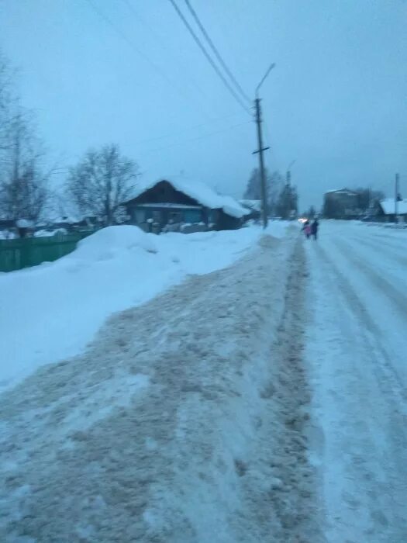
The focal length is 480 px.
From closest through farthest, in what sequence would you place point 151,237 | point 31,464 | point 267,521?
point 267,521 < point 31,464 < point 151,237

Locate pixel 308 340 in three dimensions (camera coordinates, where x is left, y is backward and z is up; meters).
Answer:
(-1.77, -8.16, -1.16)

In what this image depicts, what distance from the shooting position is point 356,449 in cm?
454

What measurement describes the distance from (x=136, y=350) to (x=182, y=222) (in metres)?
40.6

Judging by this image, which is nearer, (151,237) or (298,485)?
(298,485)

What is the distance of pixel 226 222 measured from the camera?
54188mm

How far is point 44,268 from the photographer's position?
43.9 ft

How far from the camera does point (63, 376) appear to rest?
23.1 ft

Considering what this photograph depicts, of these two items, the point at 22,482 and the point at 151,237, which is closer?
the point at 22,482

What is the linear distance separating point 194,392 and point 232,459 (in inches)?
48.0

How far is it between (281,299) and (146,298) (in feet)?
12.1

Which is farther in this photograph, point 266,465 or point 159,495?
point 266,465

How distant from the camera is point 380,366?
21.8 feet

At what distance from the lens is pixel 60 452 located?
4414mm

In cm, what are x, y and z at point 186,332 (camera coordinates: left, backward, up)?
(29, -819, -103)

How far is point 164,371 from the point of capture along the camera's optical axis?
625 cm

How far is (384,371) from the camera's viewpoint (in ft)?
21.1

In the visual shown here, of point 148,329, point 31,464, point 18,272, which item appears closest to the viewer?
point 31,464

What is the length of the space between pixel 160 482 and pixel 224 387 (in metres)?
1.95

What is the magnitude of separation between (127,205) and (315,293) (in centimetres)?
3654

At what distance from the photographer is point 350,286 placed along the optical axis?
1316cm

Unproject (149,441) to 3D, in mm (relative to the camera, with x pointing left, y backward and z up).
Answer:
(498, -4438, -1560)

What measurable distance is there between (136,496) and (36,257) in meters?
15.7
